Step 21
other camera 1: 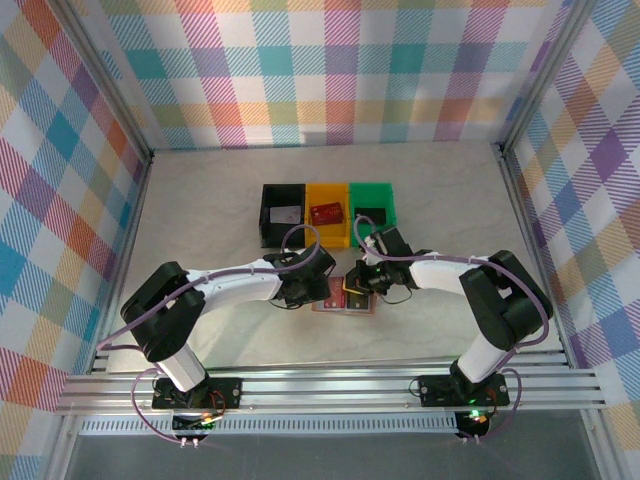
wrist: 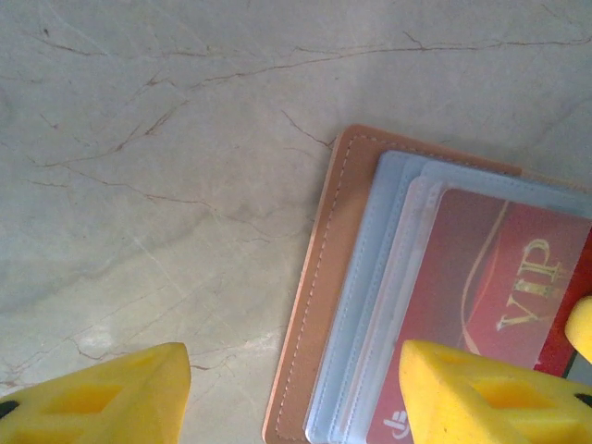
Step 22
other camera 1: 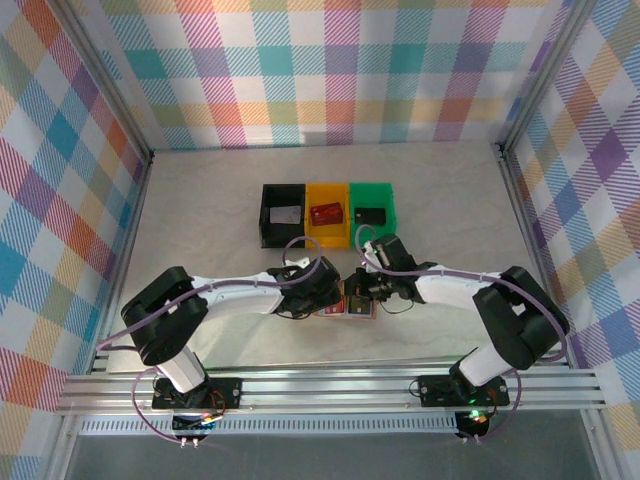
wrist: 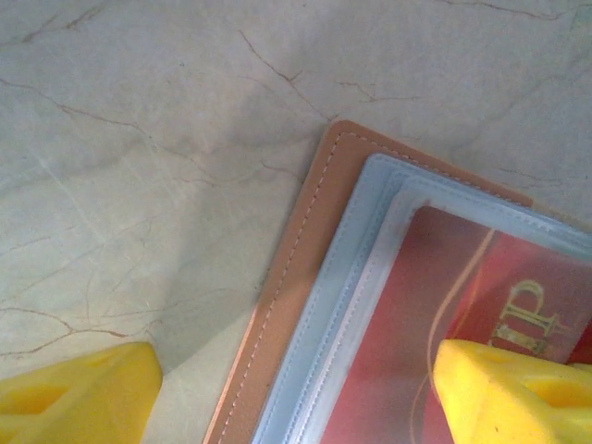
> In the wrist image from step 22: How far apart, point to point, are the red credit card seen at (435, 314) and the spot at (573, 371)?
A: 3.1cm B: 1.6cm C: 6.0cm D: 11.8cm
A
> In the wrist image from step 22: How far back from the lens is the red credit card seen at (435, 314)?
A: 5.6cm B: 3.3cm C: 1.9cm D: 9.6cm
D
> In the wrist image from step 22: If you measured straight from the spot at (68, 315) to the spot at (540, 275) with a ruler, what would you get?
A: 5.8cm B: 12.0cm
B
